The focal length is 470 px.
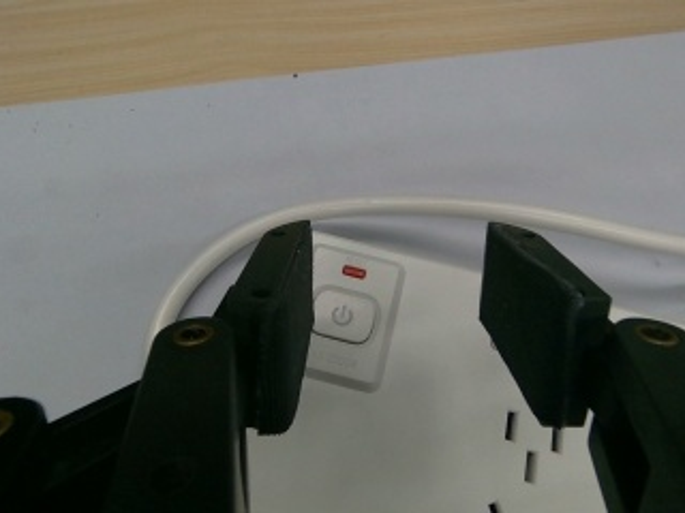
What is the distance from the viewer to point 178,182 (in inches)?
6.99

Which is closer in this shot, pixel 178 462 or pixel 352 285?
pixel 178 462

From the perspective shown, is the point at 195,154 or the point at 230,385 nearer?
the point at 230,385

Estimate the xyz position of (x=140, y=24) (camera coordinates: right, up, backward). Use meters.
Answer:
(-0.100, 0.116, -0.236)

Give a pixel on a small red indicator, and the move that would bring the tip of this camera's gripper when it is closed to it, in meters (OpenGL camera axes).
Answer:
(352, 272), offset (-0.013, -0.003, -0.026)

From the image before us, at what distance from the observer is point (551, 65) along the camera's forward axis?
0.669 ft

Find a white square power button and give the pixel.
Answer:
[343, 315]

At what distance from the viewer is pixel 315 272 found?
13.7cm

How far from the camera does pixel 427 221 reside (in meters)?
0.172

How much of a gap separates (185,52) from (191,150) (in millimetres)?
77

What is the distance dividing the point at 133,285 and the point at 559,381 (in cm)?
13.8

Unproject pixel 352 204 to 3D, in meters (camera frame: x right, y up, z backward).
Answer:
(0.004, 0.018, -0.158)

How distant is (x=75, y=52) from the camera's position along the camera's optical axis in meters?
0.228

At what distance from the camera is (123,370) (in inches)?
5.94

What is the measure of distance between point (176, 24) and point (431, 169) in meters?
0.154

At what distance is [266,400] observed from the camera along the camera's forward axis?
0.077 m

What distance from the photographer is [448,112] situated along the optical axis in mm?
193

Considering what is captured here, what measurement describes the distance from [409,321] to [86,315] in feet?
0.350

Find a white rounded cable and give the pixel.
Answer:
(429, 210)

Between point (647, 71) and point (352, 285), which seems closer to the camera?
point (352, 285)
